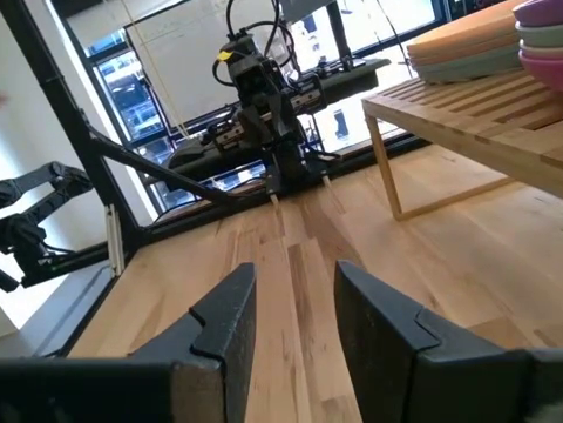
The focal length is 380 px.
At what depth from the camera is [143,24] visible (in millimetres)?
3099

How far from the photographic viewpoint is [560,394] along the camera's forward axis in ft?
0.125

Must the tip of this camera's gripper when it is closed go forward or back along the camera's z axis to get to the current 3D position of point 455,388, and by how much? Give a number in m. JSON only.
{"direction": "back", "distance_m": 0.057}

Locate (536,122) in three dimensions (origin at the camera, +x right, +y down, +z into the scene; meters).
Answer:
(0.135, -0.047, 0.208)

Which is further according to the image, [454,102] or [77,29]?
[77,29]

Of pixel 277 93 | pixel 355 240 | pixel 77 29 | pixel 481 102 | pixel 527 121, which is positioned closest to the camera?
pixel 527 121

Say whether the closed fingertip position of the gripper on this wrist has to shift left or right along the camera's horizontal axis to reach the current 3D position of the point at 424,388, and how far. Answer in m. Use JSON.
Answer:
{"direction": "right", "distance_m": 0.018}

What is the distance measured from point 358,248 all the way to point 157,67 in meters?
3.227

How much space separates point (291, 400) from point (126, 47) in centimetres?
362.1

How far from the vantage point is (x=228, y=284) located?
86 mm

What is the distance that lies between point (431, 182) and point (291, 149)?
0.264 meters

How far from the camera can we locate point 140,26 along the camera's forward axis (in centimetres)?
310.4

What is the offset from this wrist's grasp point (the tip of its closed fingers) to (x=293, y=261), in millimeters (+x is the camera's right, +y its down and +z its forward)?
(12, 49, 409)

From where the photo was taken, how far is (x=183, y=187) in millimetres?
755

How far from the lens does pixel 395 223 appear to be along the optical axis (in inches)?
20.34

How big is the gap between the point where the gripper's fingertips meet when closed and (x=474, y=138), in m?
0.168

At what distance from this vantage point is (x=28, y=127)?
2365 mm

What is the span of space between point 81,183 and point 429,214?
2.860 feet

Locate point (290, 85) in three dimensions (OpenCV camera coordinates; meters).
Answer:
(0.013, -0.198, 0.600)

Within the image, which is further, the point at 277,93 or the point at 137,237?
the point at 137,237

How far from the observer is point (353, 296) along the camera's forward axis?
8.7cm

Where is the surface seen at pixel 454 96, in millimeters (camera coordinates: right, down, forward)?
(137, -91, 311)

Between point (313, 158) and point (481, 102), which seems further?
point (313, 158)

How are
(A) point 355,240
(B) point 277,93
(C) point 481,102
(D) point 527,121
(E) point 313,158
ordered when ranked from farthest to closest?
(E) point 313,158
(B) point 277,93
(A) point 355,240
(C) point 481,102
(D) point 527,121

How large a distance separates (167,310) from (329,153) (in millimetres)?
446

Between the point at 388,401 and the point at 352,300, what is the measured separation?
2.3 centimetres

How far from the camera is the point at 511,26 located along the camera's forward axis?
0.300 meters
